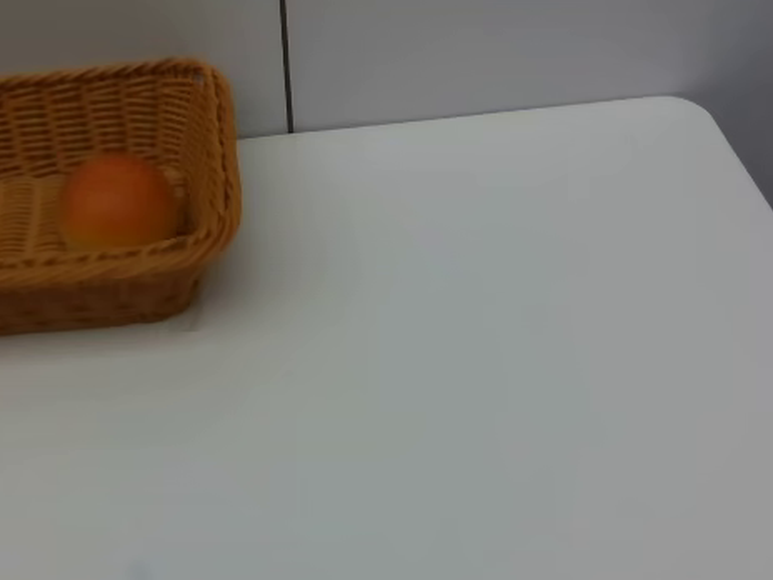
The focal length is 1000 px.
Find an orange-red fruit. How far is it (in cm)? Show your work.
Location: (120, 202)
Opposite edges: (60, 205), (171, 194)
Size in pixels = √((171 − 60)² + (205 − 194)²) = 112 px
True size ≈ 6.1 cm
Depth = focal length × true size / size in pixels = 1000 × 6.1 / 112 = 54.5 cm
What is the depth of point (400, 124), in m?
0.680
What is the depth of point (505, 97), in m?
0.670
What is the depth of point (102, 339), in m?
0.552
